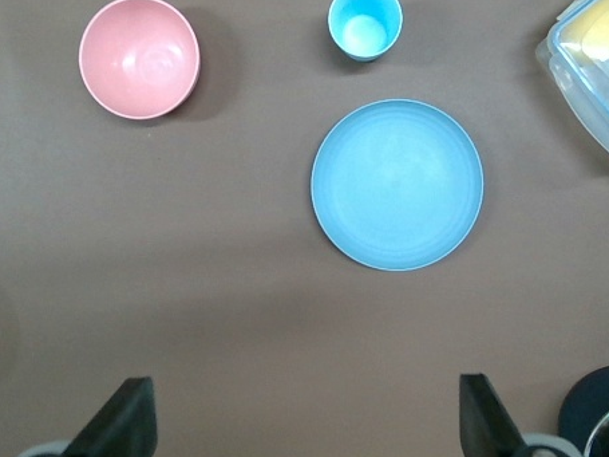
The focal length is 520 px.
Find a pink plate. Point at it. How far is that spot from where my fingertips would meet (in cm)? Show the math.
Where the fingertips would meet: pixel (309, 382), depth ~ 16.4 cm
Pink plate: pixel (139, 54), depth ~ 61.5 cm
Ahead = object depth - fingertip depth = 61.5 - 16.4 = 45.1 cm
Right of the fingertips ~ -23.2 cm
Down from the fingertips ~ -22.6 cm
Distance = sqrt(ahead**2 + right**2 + down**2) = sqrt(45.1**2 + (-23.2)**2 + (-22.6)**2) = 55.5 cm
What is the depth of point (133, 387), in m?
0.14
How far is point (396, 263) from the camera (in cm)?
62.6
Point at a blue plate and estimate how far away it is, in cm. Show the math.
Position in the image: (398, 170)
Edge pixels: (311, 184), (482, 184)
Size in the image = 482 - 311 = 171 px
Physical size ~ 20.4 cm
Distance from the camera = focal length * physical size / size in the image = 520 * 20.4 / 171 = 62.0 cm
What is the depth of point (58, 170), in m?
0.64
